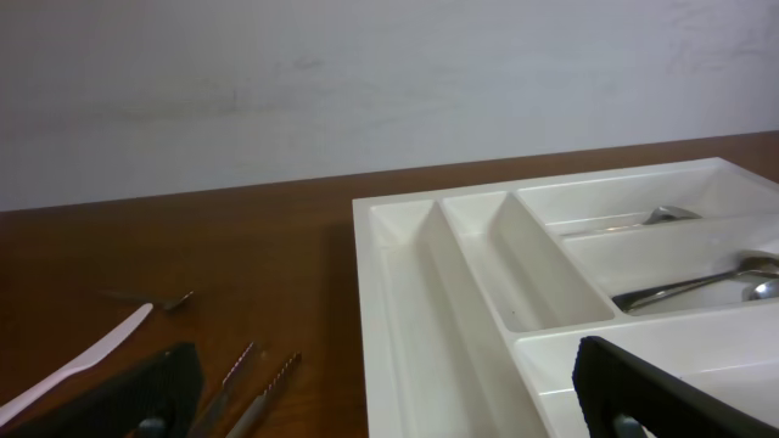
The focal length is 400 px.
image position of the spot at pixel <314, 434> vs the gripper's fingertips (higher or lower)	lower
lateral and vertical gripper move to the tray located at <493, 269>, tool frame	0.102 m to the right, 0.146 m down
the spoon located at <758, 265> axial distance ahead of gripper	0.233 m
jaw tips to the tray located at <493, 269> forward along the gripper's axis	0.263 m
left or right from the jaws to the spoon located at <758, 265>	right
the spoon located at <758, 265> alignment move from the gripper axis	0.336 m to the right, 0.122 m down
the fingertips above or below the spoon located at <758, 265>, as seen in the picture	below
